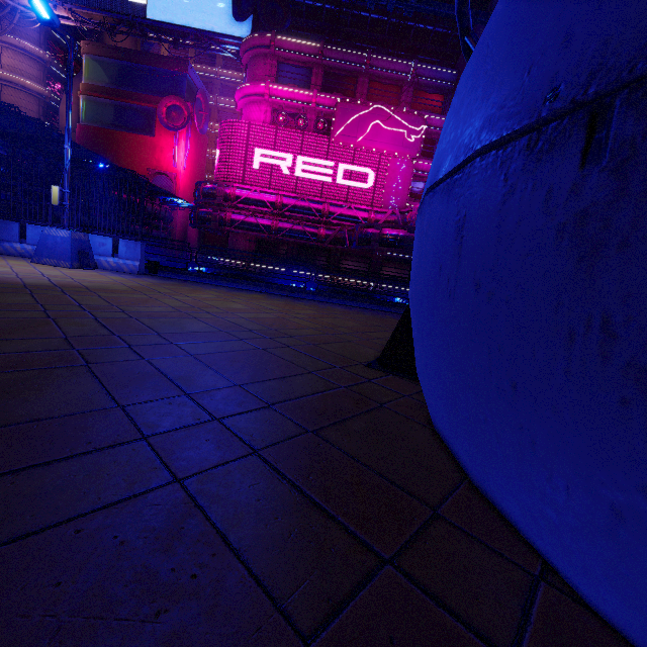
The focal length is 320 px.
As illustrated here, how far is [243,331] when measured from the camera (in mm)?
4770

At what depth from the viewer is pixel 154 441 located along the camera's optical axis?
1.79m

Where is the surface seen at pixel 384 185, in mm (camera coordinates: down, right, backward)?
(-15116, 6700, -35438)

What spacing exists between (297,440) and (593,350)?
1.59m

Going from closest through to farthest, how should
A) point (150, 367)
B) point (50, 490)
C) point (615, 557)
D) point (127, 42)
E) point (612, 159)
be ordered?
1. point (612, 159)
2. point (615, 557)
3. point (50, 490)
4. point (150, 367)
5. point (127, 42)

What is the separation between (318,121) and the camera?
36.2 meters

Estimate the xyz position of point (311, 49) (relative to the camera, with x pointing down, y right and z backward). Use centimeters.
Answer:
(-2871, -122, -3384)

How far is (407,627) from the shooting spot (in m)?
1.04

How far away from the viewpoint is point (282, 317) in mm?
6449

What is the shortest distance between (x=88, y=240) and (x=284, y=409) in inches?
399

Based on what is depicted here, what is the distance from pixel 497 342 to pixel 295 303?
7911 mm

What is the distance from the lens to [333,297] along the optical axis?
14438 mm

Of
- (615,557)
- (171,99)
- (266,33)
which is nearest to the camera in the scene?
(615,557)

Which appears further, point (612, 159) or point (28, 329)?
point (28, 329)

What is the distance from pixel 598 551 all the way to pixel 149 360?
320cm

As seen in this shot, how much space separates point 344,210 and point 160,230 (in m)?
23.6

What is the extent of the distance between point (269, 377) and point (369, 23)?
54.0 m

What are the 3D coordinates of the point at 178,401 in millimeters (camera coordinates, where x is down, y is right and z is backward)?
(554, -1027, -2289)

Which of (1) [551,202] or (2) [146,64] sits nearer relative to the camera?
(1) [551,202]

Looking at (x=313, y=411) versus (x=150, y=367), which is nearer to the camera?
(x=313, y=411)

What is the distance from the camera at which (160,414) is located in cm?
207

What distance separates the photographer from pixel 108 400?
2.15 metres

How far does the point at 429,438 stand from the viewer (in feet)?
7.72
